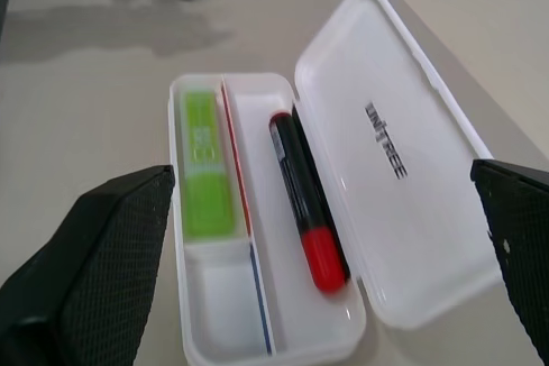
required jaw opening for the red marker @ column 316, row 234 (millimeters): 15
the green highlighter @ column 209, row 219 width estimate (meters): 0.024
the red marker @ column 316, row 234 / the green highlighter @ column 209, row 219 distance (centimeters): 5.9
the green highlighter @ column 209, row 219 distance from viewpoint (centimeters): 24.4
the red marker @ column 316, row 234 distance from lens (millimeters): 240
